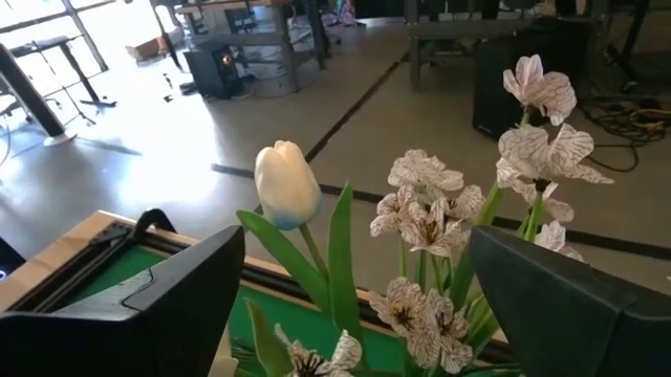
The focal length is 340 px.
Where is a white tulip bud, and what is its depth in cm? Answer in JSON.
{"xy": [287, 183], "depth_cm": 17.3}
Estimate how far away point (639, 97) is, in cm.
221.3
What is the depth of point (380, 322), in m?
0.418
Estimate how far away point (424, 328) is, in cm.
15.8
